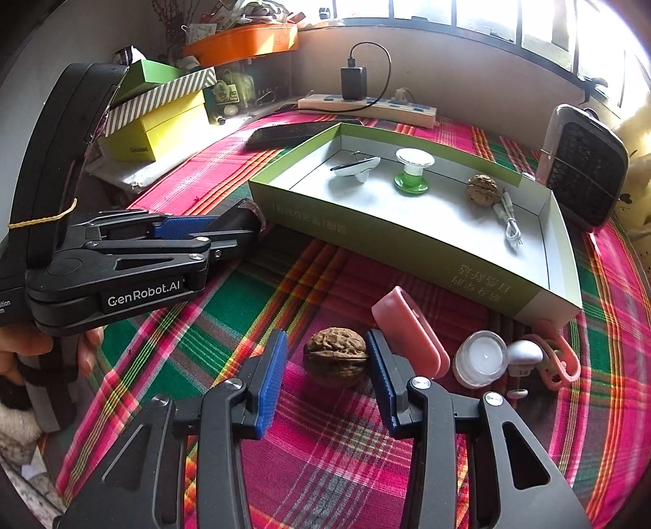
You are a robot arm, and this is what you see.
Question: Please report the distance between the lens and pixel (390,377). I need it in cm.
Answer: Approximately 7.9 centimetres

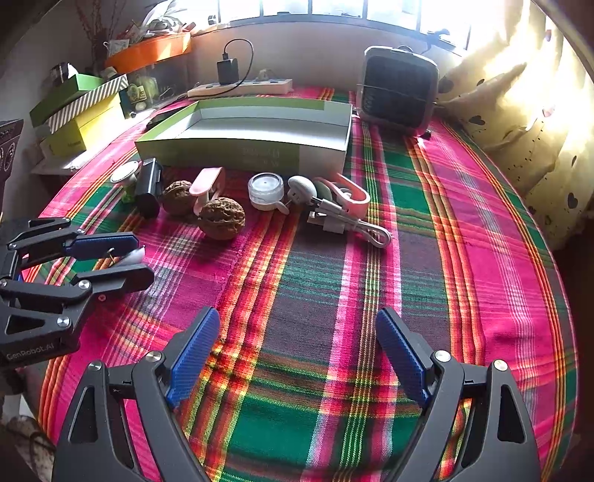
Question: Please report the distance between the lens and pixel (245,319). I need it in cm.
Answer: Approximately 12.2 centimetres

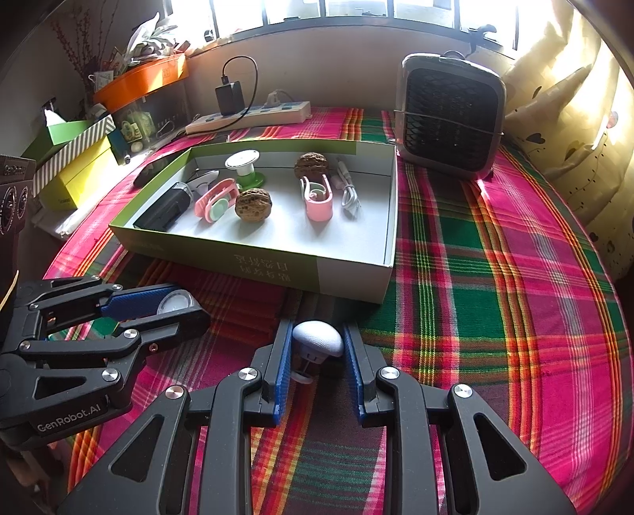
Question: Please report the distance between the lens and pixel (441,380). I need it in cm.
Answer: Approximately 10.7 centimetres

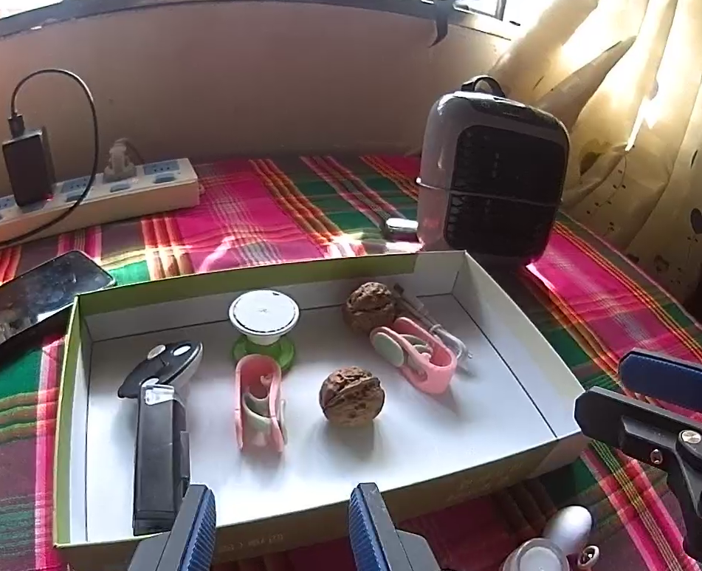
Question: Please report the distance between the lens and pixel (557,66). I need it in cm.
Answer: Approximately 52.7 centimetres

